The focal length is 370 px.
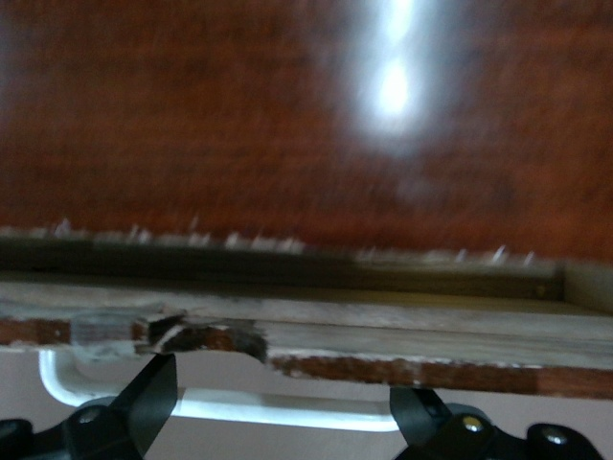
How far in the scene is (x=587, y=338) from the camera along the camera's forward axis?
9.5 centimetres

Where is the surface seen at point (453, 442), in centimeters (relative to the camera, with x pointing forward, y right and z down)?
(9.3, 3.6, 5.3)

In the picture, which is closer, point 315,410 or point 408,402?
point 408,402

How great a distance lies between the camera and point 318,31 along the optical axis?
9.8 cm

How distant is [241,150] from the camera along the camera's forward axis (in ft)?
0.33

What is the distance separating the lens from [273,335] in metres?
0.09

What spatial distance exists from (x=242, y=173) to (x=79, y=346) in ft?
0.19

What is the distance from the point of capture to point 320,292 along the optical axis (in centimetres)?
12.2

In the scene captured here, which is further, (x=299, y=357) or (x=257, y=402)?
(x=257, y=402)

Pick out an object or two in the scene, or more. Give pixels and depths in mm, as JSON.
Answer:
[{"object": "smooth white U-shaped bar handle", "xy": [239, 407], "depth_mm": 164}]

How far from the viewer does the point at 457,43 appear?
9.6cm

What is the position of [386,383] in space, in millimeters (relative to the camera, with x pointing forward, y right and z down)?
(83, 17, 33)

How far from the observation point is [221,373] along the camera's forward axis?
31.0 cm

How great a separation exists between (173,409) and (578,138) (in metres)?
0.18

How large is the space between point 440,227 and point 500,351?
0.03 metres

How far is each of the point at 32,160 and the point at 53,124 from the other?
1.2 centimetres

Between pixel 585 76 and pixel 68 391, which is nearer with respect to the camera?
pixel 585 76

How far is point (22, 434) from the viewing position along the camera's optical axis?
96 mm
